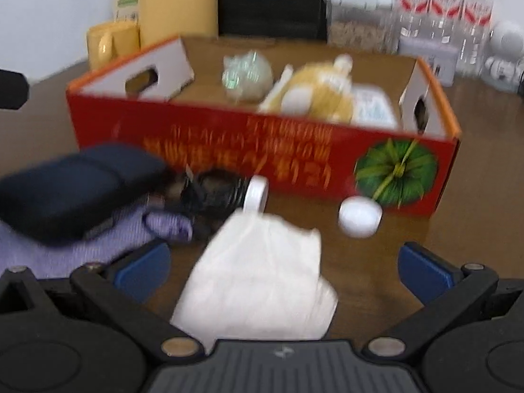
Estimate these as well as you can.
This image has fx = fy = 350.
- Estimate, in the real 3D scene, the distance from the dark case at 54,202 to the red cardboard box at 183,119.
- Around 11.7 cm.
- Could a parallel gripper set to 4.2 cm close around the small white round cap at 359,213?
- Yes.
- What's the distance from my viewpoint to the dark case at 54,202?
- Around 16.0 cm.
